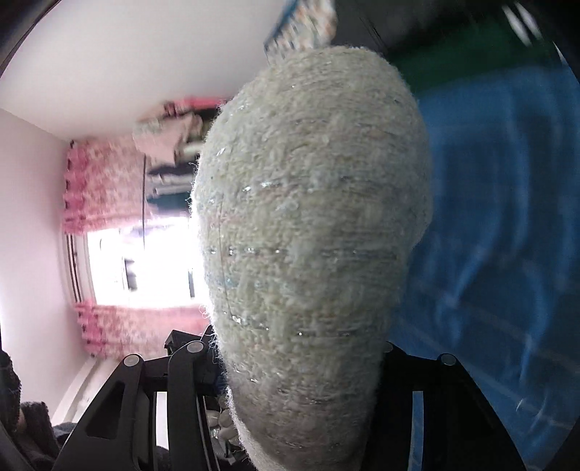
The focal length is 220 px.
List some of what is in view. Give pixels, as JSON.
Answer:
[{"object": "bright window", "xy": [141, 260]}]

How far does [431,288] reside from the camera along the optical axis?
9.14 inches

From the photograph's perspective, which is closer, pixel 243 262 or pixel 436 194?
pixel 243 262

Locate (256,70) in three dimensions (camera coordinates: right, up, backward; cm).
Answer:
(-19.8, 118.4, -114.8)

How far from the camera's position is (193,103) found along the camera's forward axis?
1547mm

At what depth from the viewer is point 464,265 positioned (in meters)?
0.189

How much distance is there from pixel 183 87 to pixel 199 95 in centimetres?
19.1

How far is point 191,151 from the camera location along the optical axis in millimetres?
1577

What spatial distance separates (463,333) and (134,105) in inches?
91.46

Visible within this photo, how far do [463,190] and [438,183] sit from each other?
0.039 meters

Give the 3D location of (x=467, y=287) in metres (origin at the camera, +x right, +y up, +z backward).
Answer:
(0.195, -0.043, -0.182)

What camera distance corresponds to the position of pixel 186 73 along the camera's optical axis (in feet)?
3.519

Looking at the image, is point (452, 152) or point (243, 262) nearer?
point (243, 262)

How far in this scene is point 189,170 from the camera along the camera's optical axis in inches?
63.59

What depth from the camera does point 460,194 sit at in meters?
0.193

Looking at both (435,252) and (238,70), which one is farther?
(238,70)

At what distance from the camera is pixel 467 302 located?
0.587 feet

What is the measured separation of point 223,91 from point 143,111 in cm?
83.4
